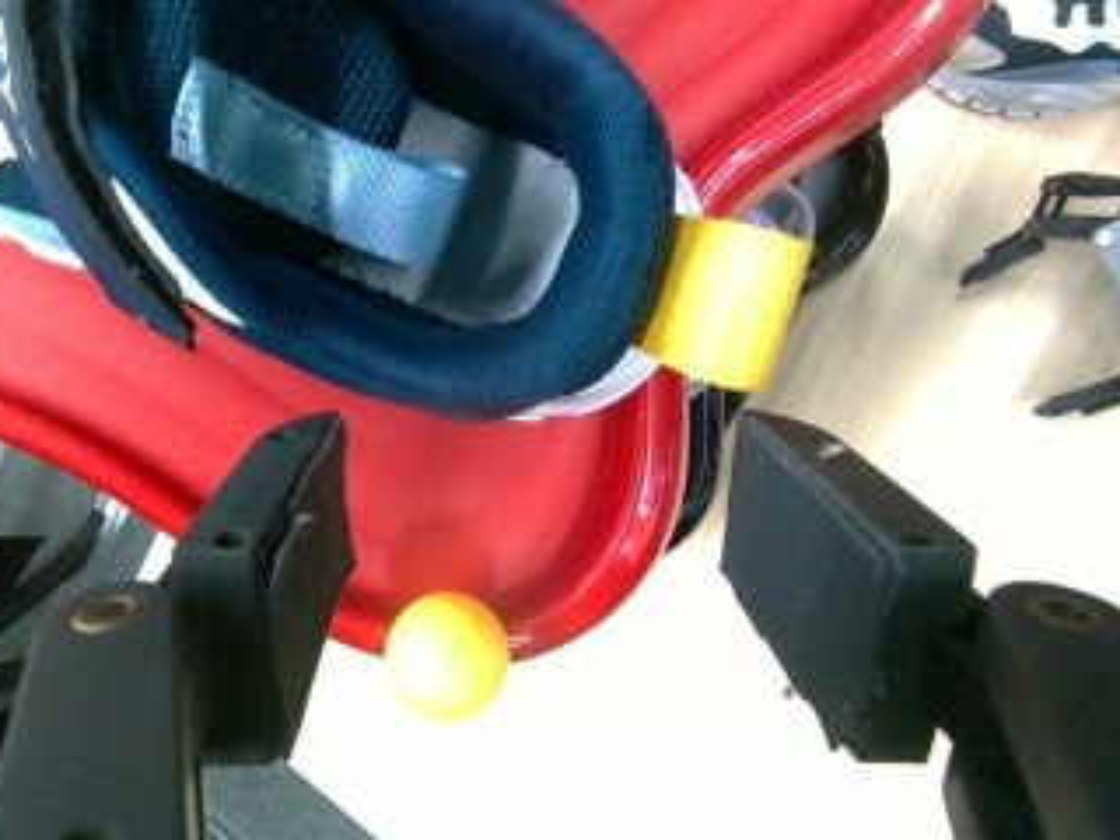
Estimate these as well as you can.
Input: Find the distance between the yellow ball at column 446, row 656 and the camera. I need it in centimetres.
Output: Approx. 18.0 centimetres
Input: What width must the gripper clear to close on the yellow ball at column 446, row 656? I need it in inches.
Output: Approx. 1.2 inches
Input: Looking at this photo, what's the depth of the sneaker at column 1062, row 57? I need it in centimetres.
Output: Approx. 42.3 centimetres
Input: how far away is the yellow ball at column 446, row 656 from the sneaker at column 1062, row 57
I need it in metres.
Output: Approx. 0.492 metres
